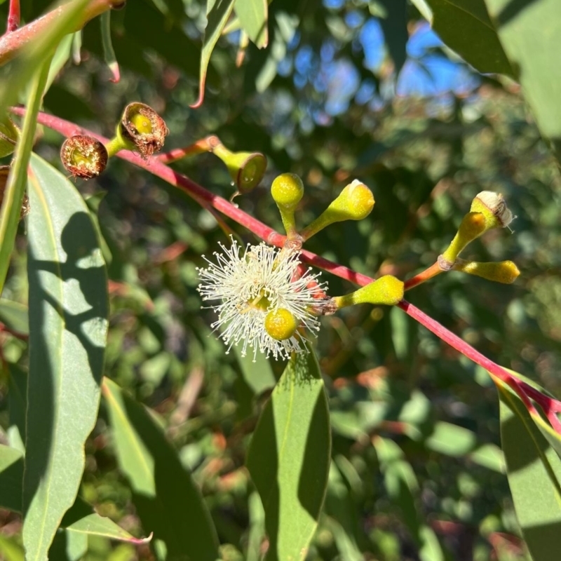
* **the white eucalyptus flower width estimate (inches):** 1
